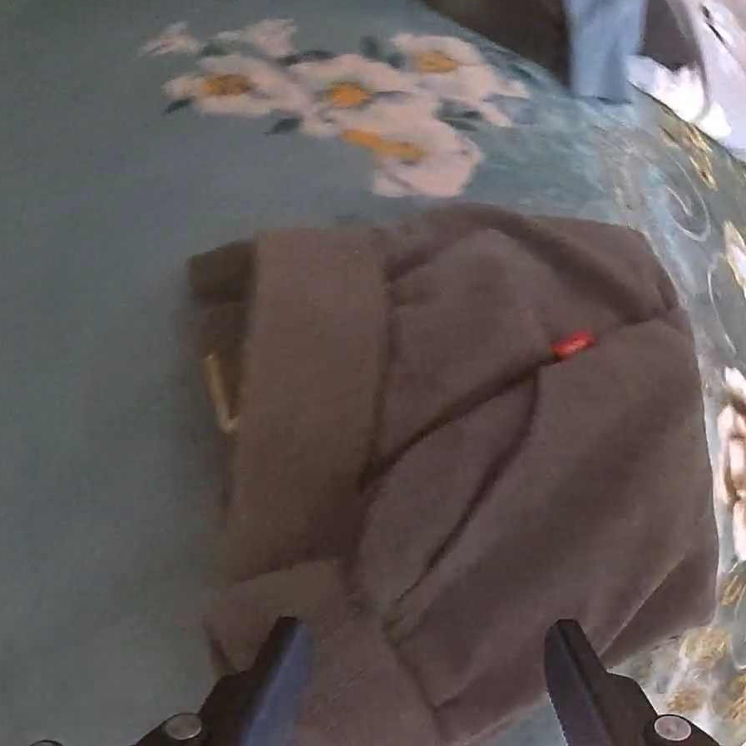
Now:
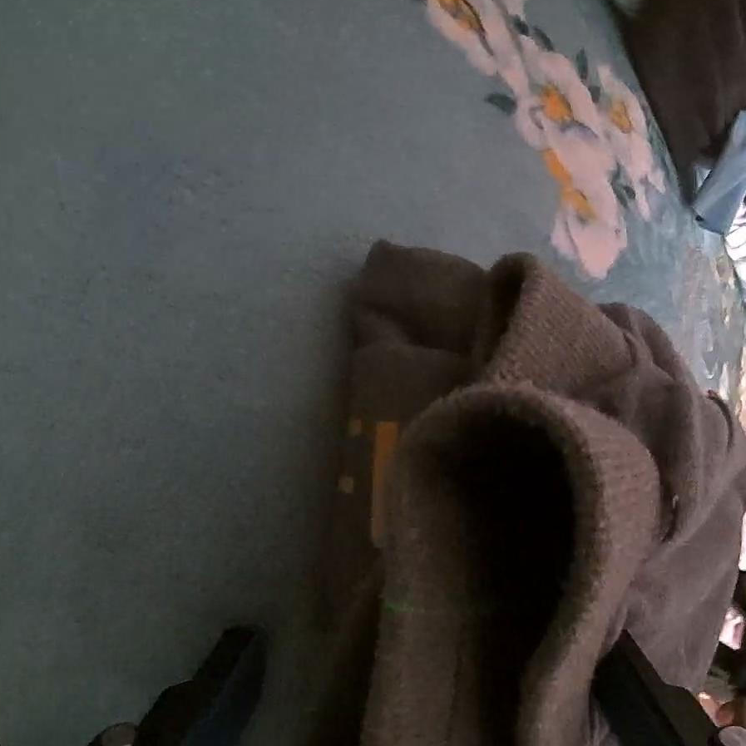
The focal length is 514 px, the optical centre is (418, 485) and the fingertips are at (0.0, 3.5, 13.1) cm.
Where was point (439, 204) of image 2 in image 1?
[247, 219]
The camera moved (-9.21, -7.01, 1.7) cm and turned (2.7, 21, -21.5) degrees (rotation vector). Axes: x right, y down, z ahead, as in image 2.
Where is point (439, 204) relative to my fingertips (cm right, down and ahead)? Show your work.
Match in image 1: (247, 219)
Lens distortion: noticeable, but triangulation still works here
With the camera's turn undone = (247, 219) rotated by (-2.7, -21, 21.5) degrees = (145, 119)
Parallax in x = 145 - 439 = -294 px
Pixels from centre = 145 - 418 = -273 px
Depth = (focal length * move right - pixels from centre * move ahead) / parallax = (514 * (-9.21) - (-273) * 1.7) / (-294) = (-4733.94 - (-464.1)) / (-294) = -4269.84 / (-294) = 14.5 cm
Right of the camera ~ 0.7 cm
Down from the camera ~ -8.9 cm
Offset = (right, down, depth) - fingertips = (0.7, -8.9, 14.5) - (0.0, 3.5, 13.1) = (0.7, -12.4, 1.4) cm
Would the fingertips close on that exact spot? no
